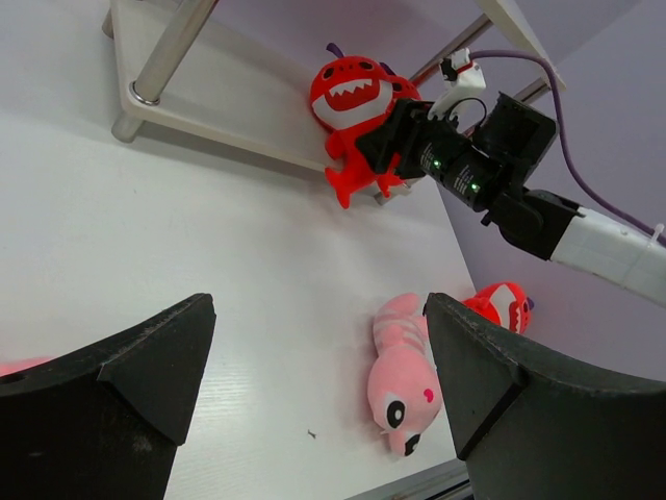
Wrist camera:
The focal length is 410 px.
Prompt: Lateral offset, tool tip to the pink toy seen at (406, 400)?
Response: Right 0.086 m

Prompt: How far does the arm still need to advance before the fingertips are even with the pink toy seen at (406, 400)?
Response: 0.081 m

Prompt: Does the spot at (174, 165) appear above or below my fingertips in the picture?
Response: Above

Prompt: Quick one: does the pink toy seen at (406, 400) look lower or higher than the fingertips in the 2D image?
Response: Lower

